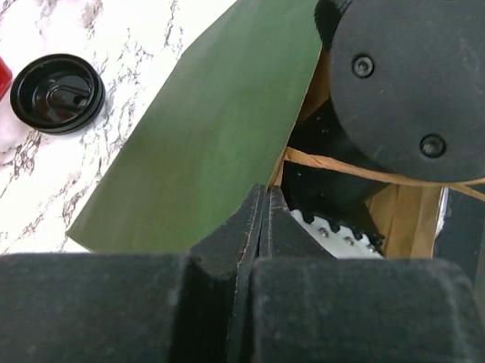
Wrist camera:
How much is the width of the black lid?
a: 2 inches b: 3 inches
b
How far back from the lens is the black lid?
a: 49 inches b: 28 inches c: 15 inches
c
